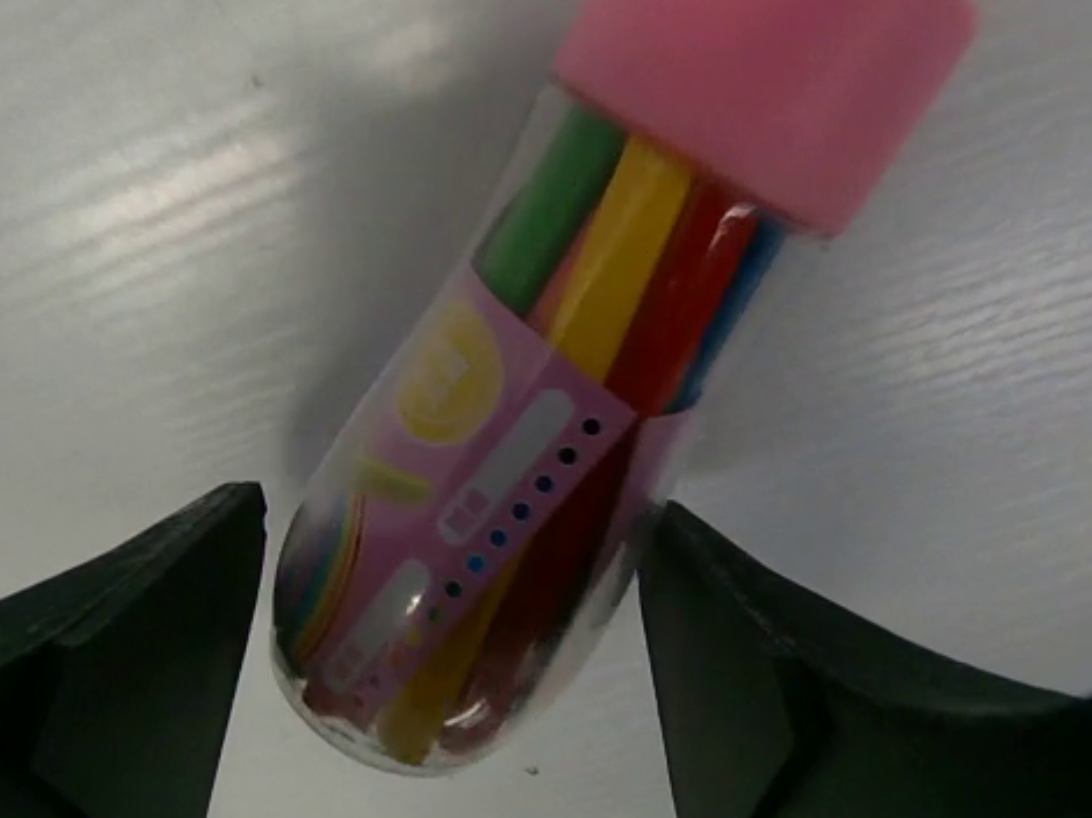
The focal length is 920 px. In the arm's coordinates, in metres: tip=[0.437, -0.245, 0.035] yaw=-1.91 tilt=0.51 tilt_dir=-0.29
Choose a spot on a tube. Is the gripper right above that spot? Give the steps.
Tube: at (503, 475)
Where the gripper would land: (443, 512)
Offset right in the image ≈ 0.010 m
Offset up in the image ≈ 0.022 m
Image right, in the arm's axes = (cos(yaw), sin(yaw)) = (cos(-1.91), sin(-1.91)) = (-0.333, -0.943)
Image up, in the arm's axes = (-sin(yaw), cos(yaw)) = (0.943, -0.333)
Move = offset right × image right + offset up × image up = 0.010 × (-0.333, -0.943) + 0.022 × (0.943, -0.333) = (0.017, -0.017) m
Goal = tip + move = (0.437, -0.245) + (0.017, -0.017) = (0.454, -0.262) m
Length of the move = √(0.017² + (-0.017)²) = 0.024 m
Lined up (within 0.02 m)? 0.024 ≥ 0.02, so no
